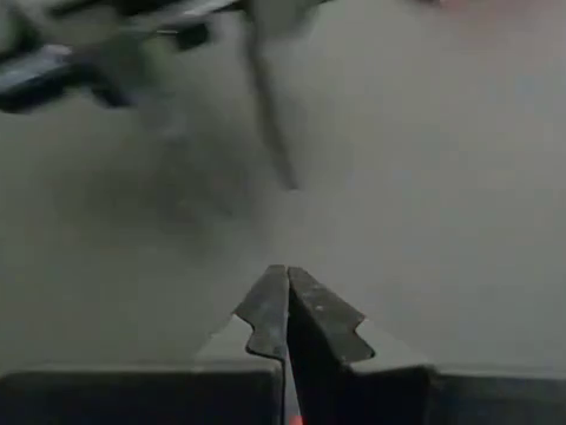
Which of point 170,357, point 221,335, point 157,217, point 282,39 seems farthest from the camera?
point 157,217

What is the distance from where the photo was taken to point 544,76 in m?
0.269

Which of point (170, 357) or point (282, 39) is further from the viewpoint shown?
point (170, 357)

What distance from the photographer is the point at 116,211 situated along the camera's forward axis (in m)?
0.198

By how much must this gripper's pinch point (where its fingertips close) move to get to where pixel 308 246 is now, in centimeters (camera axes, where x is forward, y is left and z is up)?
(9.6, -1.1, 0.1)

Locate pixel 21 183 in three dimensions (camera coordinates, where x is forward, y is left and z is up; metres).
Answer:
(0.197, 0.143, 0.016)

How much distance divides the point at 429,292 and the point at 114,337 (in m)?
0.160

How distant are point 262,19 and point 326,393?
12.1 centimetres

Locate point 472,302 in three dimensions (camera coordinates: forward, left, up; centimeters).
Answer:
(20.6, -9.8, -4.7)

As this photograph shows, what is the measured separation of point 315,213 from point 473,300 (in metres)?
0.093

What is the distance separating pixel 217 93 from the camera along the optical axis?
23.3 centimetres

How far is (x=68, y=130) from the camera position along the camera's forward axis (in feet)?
0.694

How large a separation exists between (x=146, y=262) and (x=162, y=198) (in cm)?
3.6

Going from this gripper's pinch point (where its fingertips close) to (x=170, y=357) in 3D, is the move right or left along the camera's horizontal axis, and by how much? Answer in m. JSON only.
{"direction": "left", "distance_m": 0.055}

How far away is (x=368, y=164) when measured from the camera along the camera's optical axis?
22.8cm

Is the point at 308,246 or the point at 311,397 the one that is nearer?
the point at 311,397

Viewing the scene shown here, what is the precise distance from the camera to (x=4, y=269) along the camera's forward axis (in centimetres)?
18.0

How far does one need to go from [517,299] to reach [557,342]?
27 mm

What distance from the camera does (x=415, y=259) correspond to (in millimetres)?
210

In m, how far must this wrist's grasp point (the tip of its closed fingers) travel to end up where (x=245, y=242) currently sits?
0.095

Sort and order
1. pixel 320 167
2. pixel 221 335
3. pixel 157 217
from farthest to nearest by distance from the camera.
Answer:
pixel 320 167 → pixel 157 217 → pixel 221 335

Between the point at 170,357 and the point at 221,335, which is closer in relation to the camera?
the point at 221,335

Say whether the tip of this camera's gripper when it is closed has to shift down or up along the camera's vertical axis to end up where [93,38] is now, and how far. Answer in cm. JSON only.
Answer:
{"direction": "up", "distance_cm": 7.7}

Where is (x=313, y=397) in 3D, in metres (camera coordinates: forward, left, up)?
(0.076, -0.006, -0.037)

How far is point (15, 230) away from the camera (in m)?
0.188

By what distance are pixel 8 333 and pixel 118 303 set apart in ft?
0.172

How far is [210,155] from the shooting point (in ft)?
0.713
